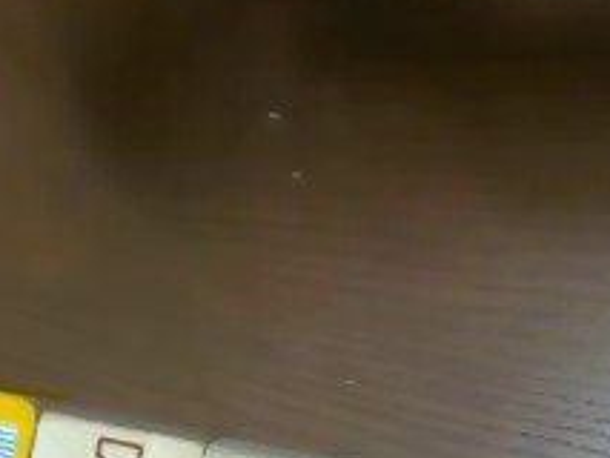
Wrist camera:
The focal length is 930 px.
What's the camera's distance to the spot at pixel <345, 58>? Use a full sentence.
The spot at pixel <345, 58> lies at roughly 24.4 centimetres from the camera.
Compared to the spot at pixel <133, 456>, how much farther from the lens is the spot at pixel <127, 110>? Use a full sentence.
The distance from the camera to the spot at pixel <127, 110> exceeds that to the spot at pixel <133, 456> by 18.2 centimetres.
I need the depth offset of the spot at pixel <221, 104> relative to the spot at pixel <459, 201>, please. Use a full sentence.
The spot at pixel <221, 104> is more remote from the camera than the spot at pixel <459, 201> by 5.1 centimetres.
From this vantage point, how far off is the spot at pixel <233, 390>? Use a full sentence.
The spot at pixel <233, 390> is at a depth of 28.3 centimetres.
what depth is the spot at pixel <93, 273> at
Use a full sentence.
The camera sees the spot at pixel <93, 273> at a depth of 32.3 centimetres.
how far apart the spot at pixel <233, 390> and the spot at pixel <459, 201>
Use a full sentence.
In the real scene, the spot at pixel <233, 390> and the spot at pixel <459, 201> are separated by 10.0 centimetres, point to point.
